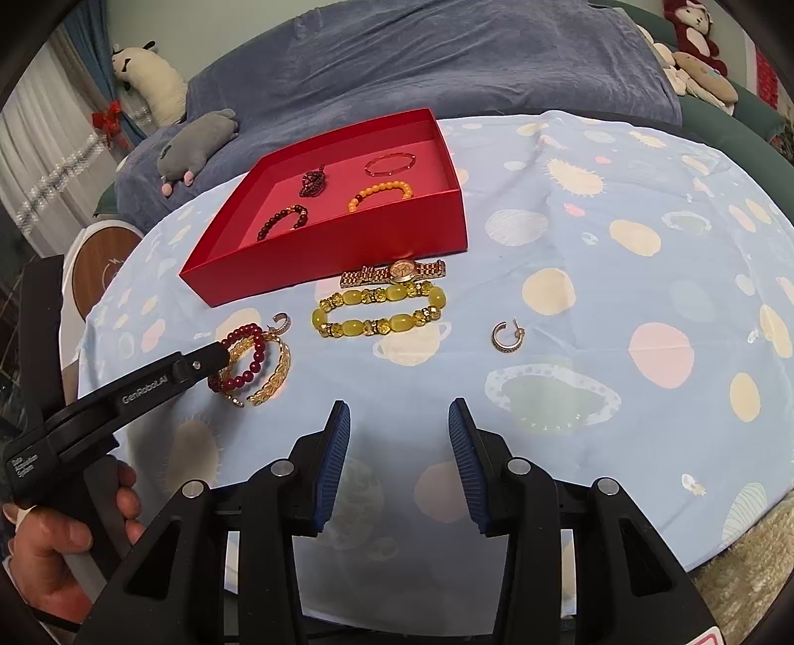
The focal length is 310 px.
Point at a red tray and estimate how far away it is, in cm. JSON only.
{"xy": [227, 267], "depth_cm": 21.4}
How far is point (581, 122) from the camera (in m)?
0.32
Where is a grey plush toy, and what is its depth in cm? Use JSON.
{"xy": [183, 158], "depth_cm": 82.5}
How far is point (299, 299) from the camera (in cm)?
22.6
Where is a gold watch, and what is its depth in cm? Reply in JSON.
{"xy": [398, 272], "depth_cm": 20.9}
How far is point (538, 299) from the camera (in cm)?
17.1
